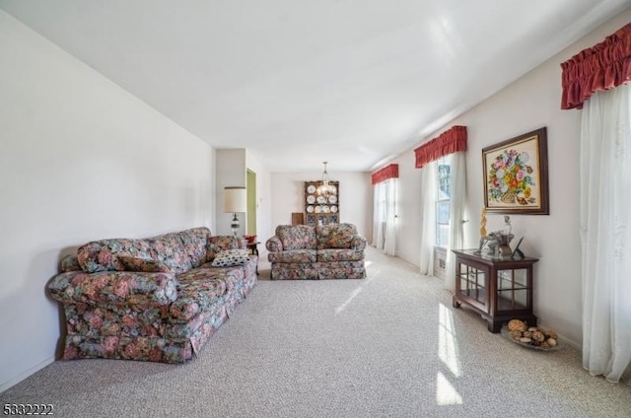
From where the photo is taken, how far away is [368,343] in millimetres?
2236

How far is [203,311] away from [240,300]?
1.13m

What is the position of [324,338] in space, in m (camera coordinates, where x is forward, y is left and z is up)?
(2.32, -0.08, -1.16)

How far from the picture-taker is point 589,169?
184cm

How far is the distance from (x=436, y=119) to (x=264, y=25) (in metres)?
2.81

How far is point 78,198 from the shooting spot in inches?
85.4

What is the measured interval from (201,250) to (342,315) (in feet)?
6.88

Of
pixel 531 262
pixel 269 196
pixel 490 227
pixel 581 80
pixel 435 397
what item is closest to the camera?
pixel 435 397

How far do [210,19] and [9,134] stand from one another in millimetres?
1528

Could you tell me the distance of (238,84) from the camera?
2584mm

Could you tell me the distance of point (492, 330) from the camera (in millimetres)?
2373

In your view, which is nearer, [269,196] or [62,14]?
[62,14]

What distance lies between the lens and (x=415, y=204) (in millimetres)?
5191

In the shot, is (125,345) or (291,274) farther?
(291,274)

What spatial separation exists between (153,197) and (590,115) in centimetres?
418

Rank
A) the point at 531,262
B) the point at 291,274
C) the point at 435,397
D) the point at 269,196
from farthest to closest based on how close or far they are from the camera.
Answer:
the point at 269,196 > the point at 291,274 > the point at 531,262 > the point at 435,397

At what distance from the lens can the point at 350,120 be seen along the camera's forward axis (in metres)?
3.66

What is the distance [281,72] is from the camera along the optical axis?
2369 mm

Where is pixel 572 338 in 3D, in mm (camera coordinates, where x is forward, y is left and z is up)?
(2102, -2075, -1047)

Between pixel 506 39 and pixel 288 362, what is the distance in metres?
2.92

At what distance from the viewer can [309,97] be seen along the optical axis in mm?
2877

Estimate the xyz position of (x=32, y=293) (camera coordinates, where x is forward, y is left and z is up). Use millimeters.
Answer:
(1831, 1995, -593)

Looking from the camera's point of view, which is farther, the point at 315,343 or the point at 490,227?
the point at 490,227
